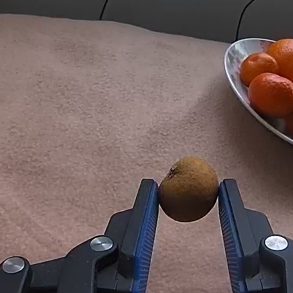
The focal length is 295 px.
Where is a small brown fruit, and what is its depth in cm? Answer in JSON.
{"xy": [189, 188], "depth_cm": 11.5}
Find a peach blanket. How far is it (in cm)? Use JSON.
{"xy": [2, 129], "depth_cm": 18.7}
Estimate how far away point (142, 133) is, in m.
0.226
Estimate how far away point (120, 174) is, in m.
0.194
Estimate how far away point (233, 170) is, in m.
0.226
